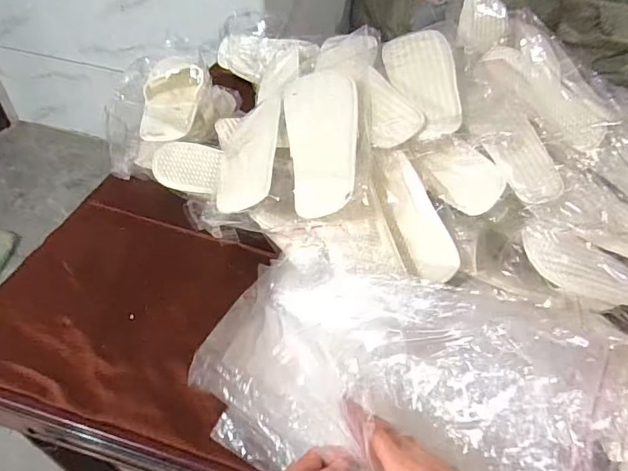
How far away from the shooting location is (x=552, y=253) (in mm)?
596

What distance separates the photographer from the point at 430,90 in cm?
68.1

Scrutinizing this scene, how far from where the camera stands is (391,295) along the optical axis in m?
0.542

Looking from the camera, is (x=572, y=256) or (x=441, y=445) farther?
(x=572, y=256)

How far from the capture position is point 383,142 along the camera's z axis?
0.630m

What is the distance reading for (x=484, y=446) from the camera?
0.474m

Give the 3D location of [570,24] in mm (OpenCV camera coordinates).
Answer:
(1082, -893, 1906)

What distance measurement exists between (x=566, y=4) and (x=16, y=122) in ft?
8.681

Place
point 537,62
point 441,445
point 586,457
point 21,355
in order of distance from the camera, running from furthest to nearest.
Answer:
1. point 537,62
2. point 21,355
3. point 441,445
4. point 586,457

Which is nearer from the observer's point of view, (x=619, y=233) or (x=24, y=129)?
(x=619, y=233)

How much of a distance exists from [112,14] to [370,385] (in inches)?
70.67

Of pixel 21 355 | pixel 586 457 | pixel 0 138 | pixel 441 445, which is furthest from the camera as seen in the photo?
pixel 0 138

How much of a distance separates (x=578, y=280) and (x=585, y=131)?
0.256 meters

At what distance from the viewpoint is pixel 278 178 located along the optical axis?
2.107 feet

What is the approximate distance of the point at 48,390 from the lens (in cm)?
53.5

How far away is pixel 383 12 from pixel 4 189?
195.9 centimetres

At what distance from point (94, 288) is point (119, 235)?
0.099 meters

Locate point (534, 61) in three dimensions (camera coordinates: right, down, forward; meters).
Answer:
(0.364, -0.287, 0.744)

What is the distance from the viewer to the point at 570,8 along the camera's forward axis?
1.908 meters

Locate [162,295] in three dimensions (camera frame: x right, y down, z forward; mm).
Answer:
(-211, 84, 629)

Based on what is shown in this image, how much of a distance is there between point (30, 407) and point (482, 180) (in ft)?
2.123

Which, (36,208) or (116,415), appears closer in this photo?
(116,415)

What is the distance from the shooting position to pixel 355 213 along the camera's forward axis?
0.610 metres
